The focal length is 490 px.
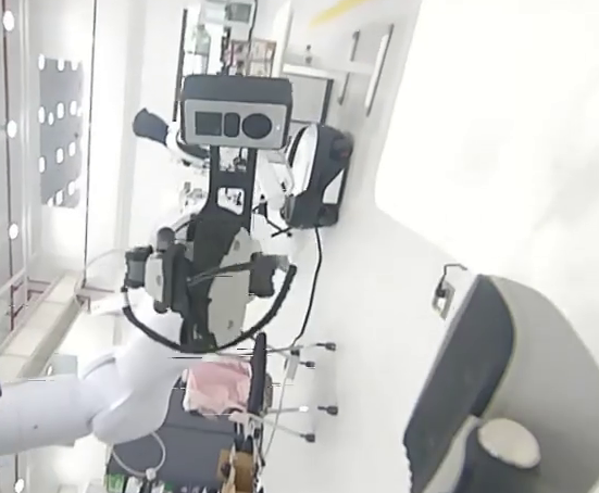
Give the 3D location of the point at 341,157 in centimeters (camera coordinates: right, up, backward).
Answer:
(22.9, 56.5, -330.5)

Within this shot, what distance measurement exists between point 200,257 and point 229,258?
19mm

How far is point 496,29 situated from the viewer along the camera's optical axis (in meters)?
0.50

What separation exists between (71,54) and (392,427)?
7065 millimetres

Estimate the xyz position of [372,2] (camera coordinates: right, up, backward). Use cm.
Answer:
(39.8, 149.4, -321.2)

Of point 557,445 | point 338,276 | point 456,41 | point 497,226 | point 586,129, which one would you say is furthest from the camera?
point 338,276

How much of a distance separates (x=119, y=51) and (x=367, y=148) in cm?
544.8

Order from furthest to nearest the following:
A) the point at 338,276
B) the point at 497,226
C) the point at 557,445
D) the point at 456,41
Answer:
the point at 338,276 > the point at 456,41 > the point at 497,226 > the point at 557,445

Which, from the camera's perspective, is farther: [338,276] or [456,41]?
[338,276]

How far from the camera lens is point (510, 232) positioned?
0.42 meters

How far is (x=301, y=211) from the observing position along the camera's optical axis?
329.7 cm

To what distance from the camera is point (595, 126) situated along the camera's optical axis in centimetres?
36.3

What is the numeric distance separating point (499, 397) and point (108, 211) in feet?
25.99

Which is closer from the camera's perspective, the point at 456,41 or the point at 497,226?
the point at 497,226

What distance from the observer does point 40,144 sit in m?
7.06

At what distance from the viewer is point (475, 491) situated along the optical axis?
69 millimetres

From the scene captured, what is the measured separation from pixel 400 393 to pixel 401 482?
0.35m

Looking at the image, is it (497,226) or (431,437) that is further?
(497,226)

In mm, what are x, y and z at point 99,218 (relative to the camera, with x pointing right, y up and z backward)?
(-3263, 434, -7367)

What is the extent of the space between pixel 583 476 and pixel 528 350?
0.02 meters

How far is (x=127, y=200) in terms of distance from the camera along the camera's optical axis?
23.931 feet

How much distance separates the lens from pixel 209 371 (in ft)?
9.78

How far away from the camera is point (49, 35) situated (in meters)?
6.76
